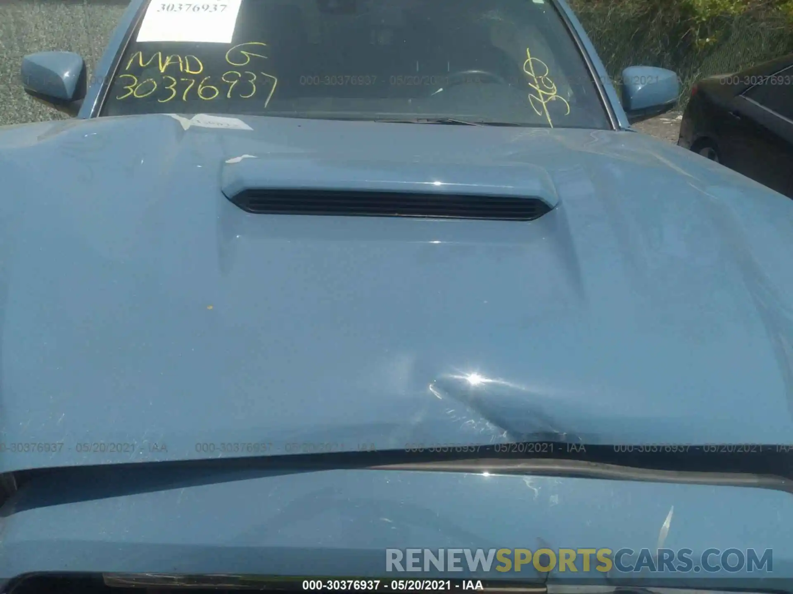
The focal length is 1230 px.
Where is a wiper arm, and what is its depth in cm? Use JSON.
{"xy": [454, 122], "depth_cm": 351.1}
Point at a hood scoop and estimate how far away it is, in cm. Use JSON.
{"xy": [385, 190], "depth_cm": 273.0}
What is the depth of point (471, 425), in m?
2.36
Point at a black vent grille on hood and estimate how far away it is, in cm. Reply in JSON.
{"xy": [390, 203], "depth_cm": 274.1}
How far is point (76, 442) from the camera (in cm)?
231.0
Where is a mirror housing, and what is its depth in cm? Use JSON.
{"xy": [56, 79], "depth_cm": 376.1}
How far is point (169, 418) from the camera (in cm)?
232.8
